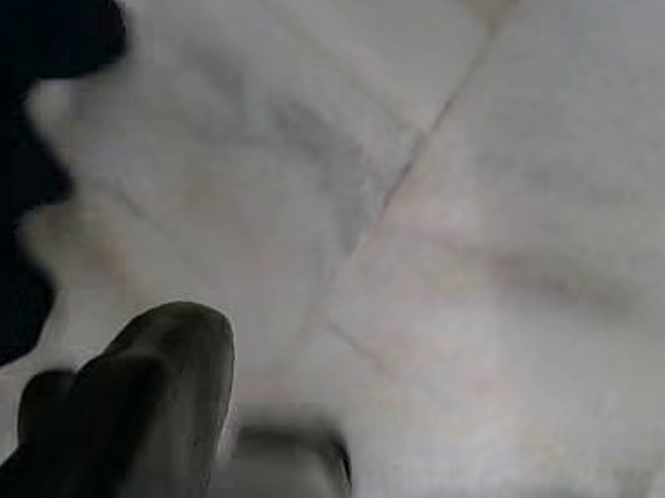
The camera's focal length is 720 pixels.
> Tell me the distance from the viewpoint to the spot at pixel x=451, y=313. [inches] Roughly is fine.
25
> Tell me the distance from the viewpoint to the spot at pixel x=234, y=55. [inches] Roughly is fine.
25
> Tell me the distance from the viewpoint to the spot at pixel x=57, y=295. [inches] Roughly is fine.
25
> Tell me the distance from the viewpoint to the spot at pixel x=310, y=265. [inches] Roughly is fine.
25
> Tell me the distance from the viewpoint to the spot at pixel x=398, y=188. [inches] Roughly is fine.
25
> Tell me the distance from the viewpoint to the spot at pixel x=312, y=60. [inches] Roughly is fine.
25
